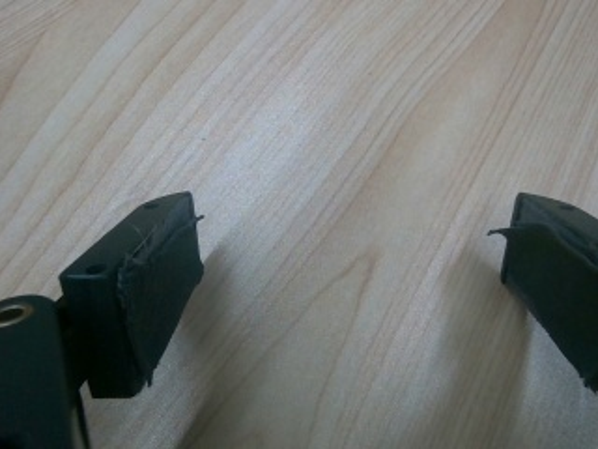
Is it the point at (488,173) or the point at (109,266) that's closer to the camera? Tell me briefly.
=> The point at (109,266), by the look of it.
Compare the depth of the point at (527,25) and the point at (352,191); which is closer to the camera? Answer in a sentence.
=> The point at (352,191) is nearer.
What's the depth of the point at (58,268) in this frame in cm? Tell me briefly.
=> Maybe 10.6 cm.
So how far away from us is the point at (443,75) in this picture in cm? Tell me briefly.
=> Close to 12.9 cm.
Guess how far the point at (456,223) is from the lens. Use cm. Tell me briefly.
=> Somewhere near 10.7 cm.
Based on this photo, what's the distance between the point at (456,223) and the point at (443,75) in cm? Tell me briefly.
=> Around 5.3 cm.
